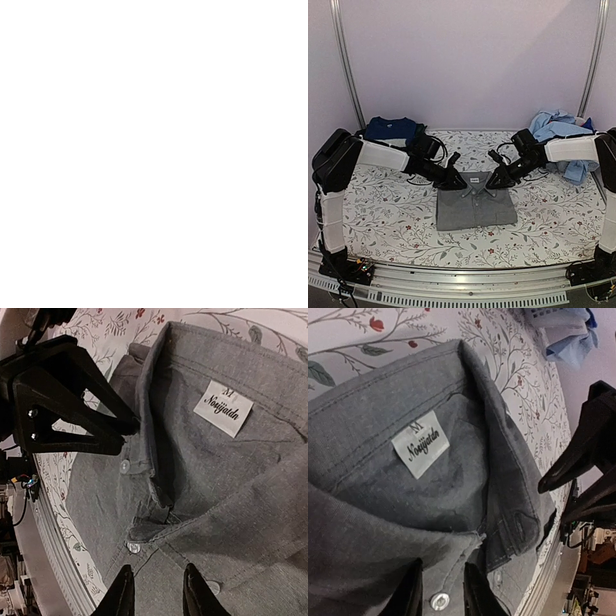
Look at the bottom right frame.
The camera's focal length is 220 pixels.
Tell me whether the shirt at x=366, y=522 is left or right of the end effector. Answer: Left.
